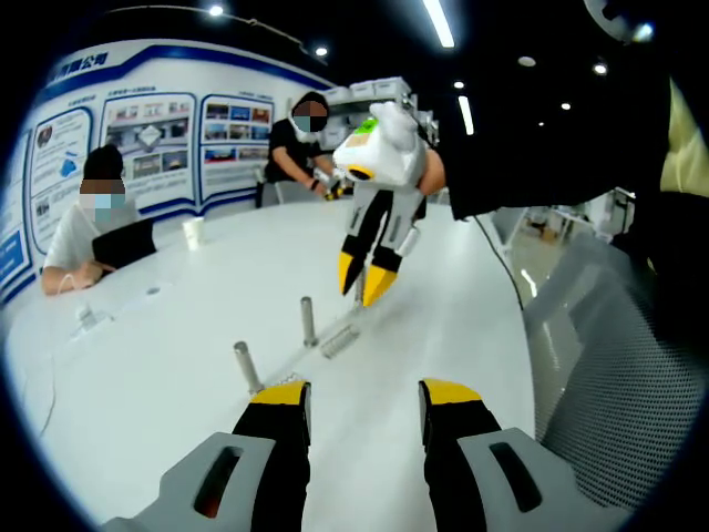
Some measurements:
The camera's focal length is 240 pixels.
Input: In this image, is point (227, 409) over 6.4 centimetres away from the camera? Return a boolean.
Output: True
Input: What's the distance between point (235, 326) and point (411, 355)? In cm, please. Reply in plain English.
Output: ~22.1 centimetres
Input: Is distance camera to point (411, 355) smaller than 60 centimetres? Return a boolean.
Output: True
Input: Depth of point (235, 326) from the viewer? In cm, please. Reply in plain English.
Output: The depth is 27.0 centimetres.
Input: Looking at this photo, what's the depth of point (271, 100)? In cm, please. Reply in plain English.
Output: That's 211.4 centimetres.
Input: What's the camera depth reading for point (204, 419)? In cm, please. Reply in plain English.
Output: Around 14.2 centimetres.
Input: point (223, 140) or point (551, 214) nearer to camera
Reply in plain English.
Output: Point (223, 140), I think.
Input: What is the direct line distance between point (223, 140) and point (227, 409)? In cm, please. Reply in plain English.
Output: roughly 253.1 centimetres
